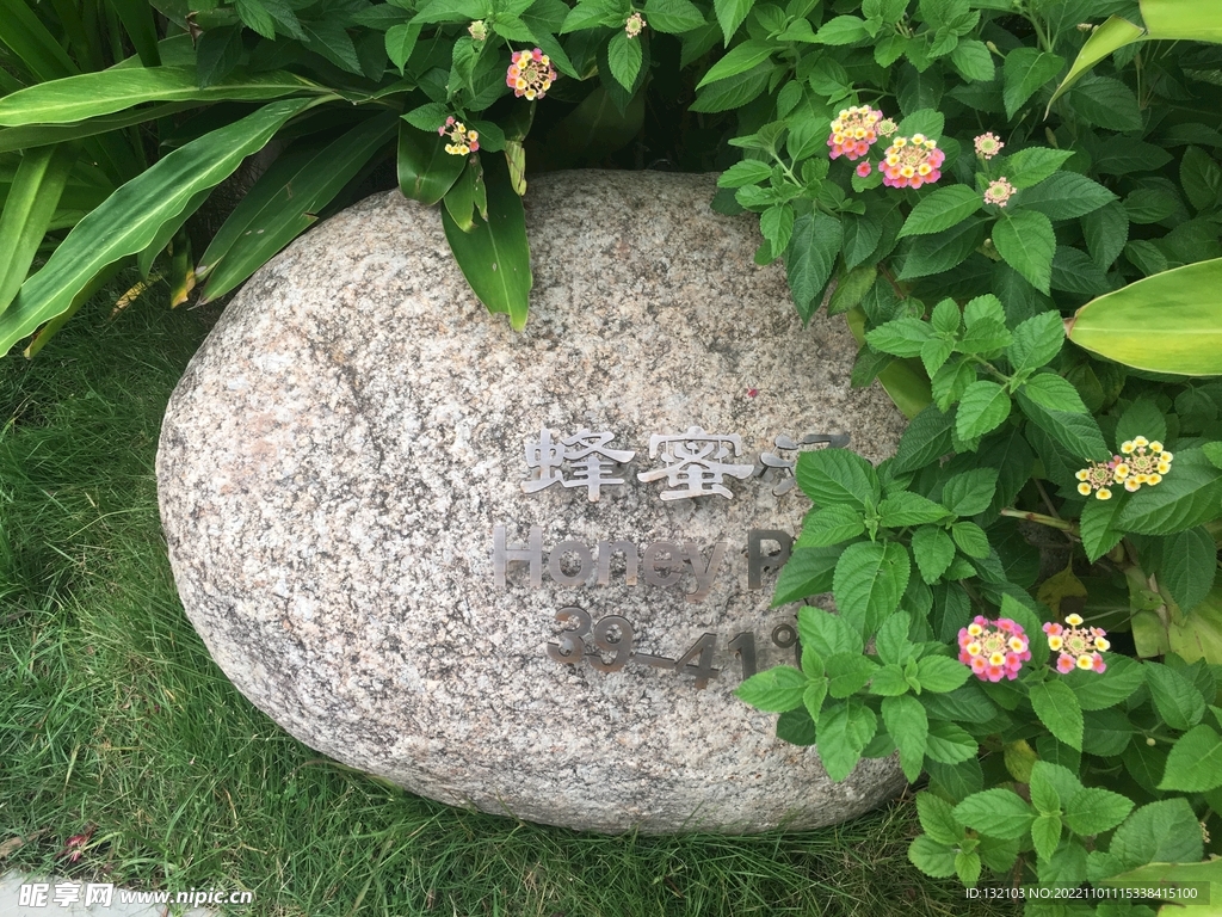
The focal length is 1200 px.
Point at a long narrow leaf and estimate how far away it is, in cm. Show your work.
Pixel: (294, 204)
Edges: (201, 300), (396, 114)
Apparent span = sqrt((396 - 201)^2 + (300 - 114)^2) = 269 px
Real span ≈ 16.2 cm
Distance from the camera = focal length * real span / apparent span = 1200 * 16.2 / 269 = 72.3 cm
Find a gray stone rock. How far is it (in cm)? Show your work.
Pixel: (426, 472)
Edges: (207, 344), (898, 771)
Apparent span = sqrt((898 - 207)^2 + (771 - 344)^2) = 812 px
Real span ≈ 43.2 cm
Distance from the camera = focal length * real span / apparent span = 1200 * 43.2 / 812 = 63.8 cm
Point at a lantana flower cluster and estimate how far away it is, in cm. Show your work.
Pixel: (1127, 468)
Edges: (1078, 488), (1171, 453)
Apparent span = sqrt((1171 - 1078)^2 + (488 - 453)^2) = 99 px
Real span ≈ 4.0 cm
Distance from the camera = focal length * real span / apparent span = 1200 * 4.0 / 99 = 48.5 cm
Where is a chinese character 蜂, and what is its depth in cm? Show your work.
Pixel: (576, 459)
Edges: (526, 463), (635, 454)
Apparent span = sqrt((635 - 526)^2 + (463 - 454)^2) = 109 px
Real span ≈ 5.7 cm
Distance from the camera = focal length * real span / apparent span = 1200 * 5.7 / 109 = 62.8 cm
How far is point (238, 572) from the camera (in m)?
0.637
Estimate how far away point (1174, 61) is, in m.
0.570
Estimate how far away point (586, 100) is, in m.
0.732
